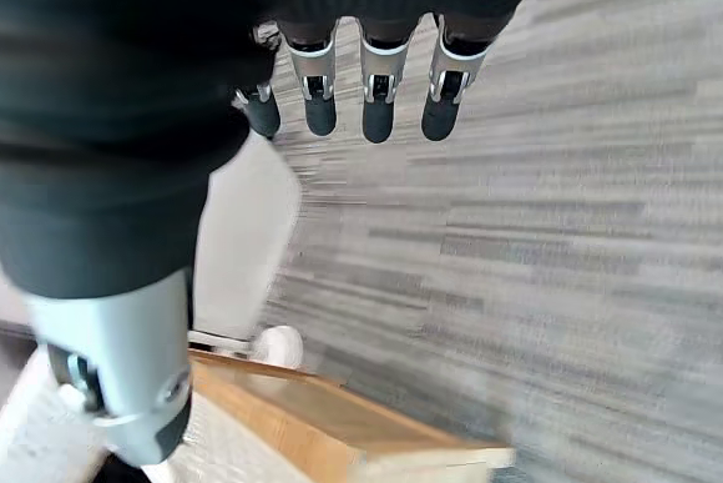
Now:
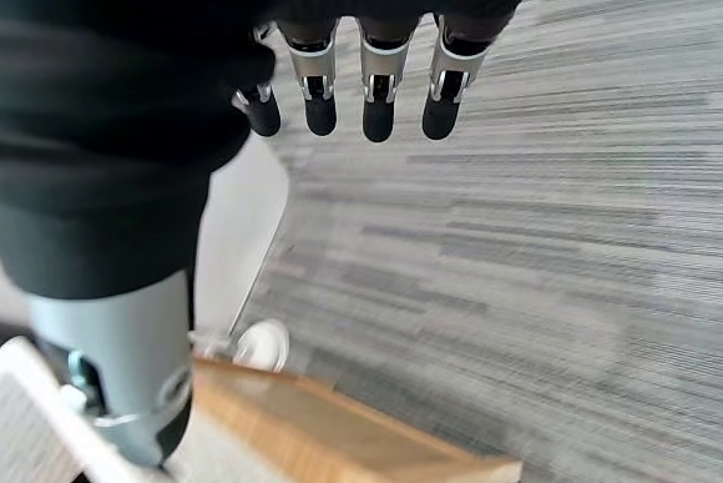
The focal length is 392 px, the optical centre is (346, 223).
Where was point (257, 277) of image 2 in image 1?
[271, 283]
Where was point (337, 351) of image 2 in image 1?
[346, 346]
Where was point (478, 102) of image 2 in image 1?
[477, 104]
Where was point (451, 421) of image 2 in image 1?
[449, 409]
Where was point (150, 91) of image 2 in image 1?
on the gripper
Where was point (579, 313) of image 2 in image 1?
[567, 305]
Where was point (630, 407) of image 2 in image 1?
[614, 393]
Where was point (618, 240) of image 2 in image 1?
[606, 232]
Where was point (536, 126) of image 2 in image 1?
[529, 125]
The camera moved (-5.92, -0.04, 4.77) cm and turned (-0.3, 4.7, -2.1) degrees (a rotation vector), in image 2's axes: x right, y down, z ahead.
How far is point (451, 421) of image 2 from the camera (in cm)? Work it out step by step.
In image 1: (449, 409)
Lens distortion: small
Without the rotation = (449, 409) rotated by (0.3, -4.7, 2.1) degrees = (408, 406)
Parallax in x = 408 - 451 = -43 px
Pixels from centre = 408 - 346 = 62 px
Depth = (focal length * move right - pixels from centre * move ahead) / parallax = (392 * (-5.92) - 62 * 4.77) / (-43) = (-2320.64 - 295.74) / (-43) = -2616.38 / (-43) = 60.8 cm
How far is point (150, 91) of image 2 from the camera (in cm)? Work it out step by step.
In image 1: it moves with the camera, so can't triangulate
Depth: about 4.8 cm
